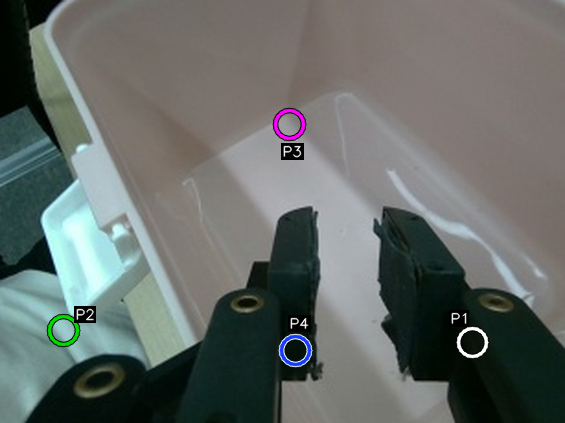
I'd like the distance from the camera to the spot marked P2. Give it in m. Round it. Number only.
0.27
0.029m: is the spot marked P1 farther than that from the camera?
yes
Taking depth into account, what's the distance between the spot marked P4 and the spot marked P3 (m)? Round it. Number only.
0.23
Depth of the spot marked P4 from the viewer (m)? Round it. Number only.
0.08
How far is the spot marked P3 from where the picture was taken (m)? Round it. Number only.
0.29
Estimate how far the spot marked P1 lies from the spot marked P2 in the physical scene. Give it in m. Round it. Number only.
0.27
